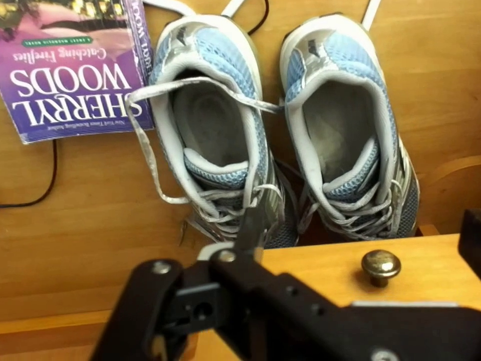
The real width of the knob at <380, 262> is roughly 0.02 m.
The Euclidean distance from the book at <66, 49> to the knob at <380, 262> measures 0.27 m.
The knob at <380, 262> is at a depth of 0.21 m.
